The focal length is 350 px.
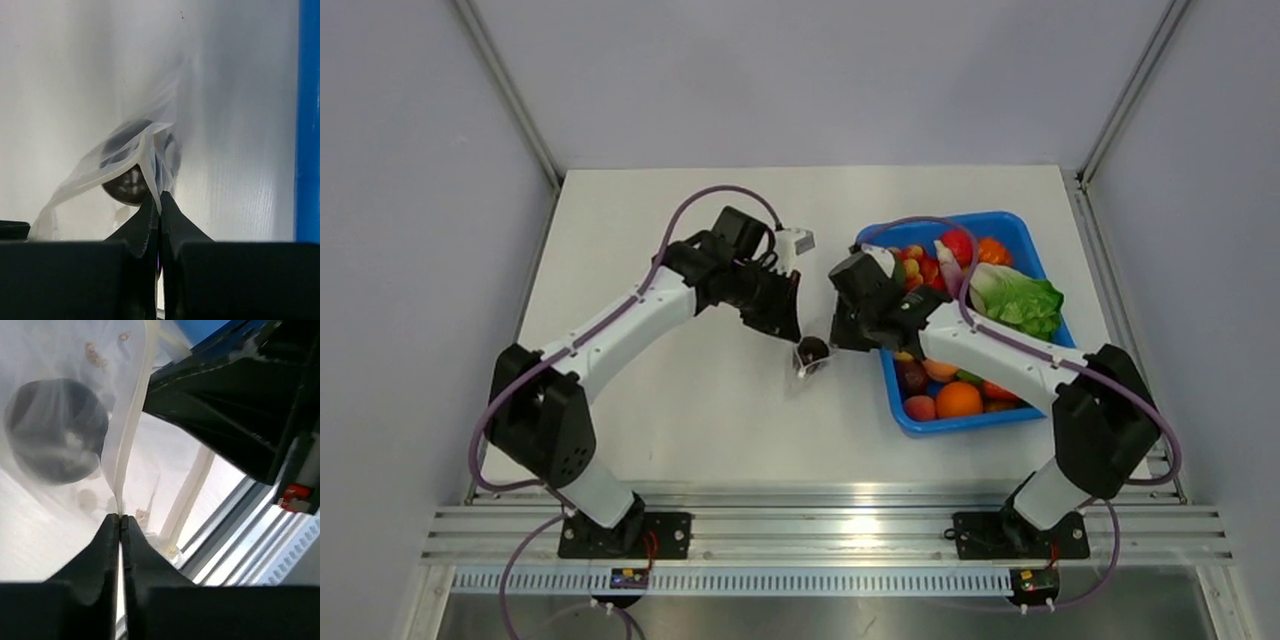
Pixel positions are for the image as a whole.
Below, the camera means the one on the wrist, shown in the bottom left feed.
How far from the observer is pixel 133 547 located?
105 millimetres

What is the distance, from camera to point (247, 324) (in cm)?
13.2

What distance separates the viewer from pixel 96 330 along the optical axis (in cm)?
26.5

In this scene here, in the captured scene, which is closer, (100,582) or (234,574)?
(100,582)

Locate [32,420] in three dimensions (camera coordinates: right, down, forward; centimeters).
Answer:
(-9.7, -4.5, 25.7)

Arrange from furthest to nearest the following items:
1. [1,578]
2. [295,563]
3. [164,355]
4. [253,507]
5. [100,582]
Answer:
1. [295,563]
2. [253,507]
3. [164,355]
4. [1,578]
5. [100,582]

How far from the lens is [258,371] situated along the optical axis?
0.127 metres

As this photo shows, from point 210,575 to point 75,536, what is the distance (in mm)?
179

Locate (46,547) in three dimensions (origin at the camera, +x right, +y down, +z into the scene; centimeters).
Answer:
(-9.7, 5.8, 28.9)

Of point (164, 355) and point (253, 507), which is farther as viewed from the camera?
point (253, 507)

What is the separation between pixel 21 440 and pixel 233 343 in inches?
7.22

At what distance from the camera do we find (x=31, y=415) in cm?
25.5

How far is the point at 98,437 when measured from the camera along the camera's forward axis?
0.931ft

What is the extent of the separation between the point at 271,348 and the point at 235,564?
344 millimetres

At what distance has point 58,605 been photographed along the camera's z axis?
3.4 centimetres

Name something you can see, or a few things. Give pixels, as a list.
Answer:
- zipper strip (127,440)

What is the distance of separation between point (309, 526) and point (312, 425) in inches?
15.84

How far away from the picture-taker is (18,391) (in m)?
0.246
